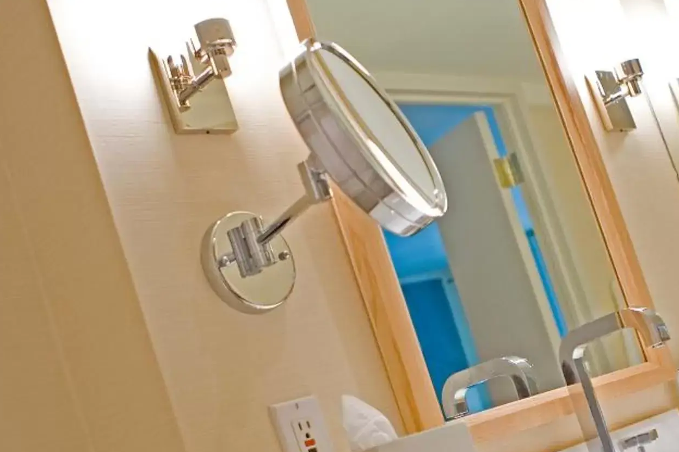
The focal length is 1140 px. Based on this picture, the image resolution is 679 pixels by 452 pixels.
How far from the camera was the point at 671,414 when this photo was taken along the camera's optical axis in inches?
73.0

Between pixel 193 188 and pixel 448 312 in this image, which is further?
pixel 448 312

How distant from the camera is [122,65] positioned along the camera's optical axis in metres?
1.26

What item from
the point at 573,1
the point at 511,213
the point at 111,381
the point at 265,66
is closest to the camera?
the point at 111,381

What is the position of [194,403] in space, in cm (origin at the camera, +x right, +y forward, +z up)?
(-14, 113, -18)

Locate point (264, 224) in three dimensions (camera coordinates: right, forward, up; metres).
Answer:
(-0.08, 1.29, 0.00)

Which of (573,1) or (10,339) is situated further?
(573,1)

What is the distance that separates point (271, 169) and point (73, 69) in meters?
0.26

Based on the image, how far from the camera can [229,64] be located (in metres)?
1.29

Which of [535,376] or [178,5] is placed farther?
[535,376]

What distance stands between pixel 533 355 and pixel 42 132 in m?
0.74

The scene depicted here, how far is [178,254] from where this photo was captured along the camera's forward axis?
3.93ft

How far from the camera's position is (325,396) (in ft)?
4.18

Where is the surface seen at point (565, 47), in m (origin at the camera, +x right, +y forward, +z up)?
(0.40, 2.04, 0.32)

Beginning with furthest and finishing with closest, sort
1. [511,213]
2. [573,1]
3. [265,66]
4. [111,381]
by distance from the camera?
1. [573,1]
2. [511,213]
3. [265,66]
4. [111,381]

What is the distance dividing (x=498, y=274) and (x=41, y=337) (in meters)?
0.66

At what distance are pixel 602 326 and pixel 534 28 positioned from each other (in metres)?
0.67

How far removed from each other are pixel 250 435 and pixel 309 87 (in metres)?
0.36

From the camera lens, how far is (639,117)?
224 centimetres

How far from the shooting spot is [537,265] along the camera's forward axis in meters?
1.71

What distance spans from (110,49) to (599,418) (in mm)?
794

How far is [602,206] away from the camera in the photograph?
6.36ft

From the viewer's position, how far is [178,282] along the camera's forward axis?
1.18 m
